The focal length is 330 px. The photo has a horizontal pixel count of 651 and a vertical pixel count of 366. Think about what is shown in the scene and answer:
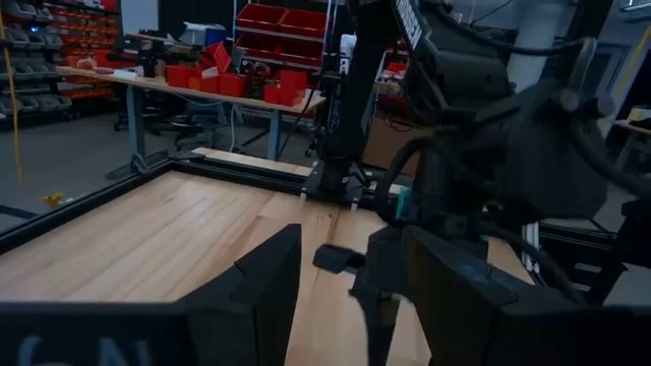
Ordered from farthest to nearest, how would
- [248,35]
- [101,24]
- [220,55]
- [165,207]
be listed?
1. [101,24]
2. [248,35]
3. [220,55]
4. [165,207]

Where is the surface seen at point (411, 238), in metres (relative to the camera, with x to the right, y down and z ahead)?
(0.025, 0.016, 0.099)

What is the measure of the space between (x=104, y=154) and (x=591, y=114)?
12.447 ft

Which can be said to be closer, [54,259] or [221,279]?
[221,279]

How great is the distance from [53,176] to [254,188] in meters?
2.775

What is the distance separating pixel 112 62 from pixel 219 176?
97.26 inches

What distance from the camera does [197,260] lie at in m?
0.475

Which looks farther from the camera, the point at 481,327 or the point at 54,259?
the point at 54,259

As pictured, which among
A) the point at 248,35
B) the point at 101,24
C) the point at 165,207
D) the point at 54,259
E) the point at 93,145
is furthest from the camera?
the point at 101,24

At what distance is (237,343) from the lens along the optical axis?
0.049 metres

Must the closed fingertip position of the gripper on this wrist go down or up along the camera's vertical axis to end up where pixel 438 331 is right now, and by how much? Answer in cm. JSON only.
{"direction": "down", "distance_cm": 1.7}

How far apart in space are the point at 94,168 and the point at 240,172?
9.112 ft

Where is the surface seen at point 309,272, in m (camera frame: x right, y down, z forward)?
(-0.026, 0.127, 0.485)

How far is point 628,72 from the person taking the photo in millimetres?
4068

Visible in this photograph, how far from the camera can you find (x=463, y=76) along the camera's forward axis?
0.869 feet

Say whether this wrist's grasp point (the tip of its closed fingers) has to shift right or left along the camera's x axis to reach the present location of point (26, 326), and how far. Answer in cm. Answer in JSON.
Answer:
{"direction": "left", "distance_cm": 4.1}

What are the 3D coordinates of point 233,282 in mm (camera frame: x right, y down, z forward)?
(-19, 19, 66)

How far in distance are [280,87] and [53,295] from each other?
192.3cm

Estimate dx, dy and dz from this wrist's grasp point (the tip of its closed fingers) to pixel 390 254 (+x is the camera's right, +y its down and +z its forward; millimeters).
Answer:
(32, 27, 111)

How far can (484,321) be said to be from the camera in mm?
63

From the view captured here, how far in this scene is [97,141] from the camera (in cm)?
347.3

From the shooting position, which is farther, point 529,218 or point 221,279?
point 529,218

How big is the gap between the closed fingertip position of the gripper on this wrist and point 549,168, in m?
0.148

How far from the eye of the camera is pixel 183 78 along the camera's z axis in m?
2.260

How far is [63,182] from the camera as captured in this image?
2552mm

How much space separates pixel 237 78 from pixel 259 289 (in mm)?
2315

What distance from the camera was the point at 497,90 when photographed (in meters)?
0.266
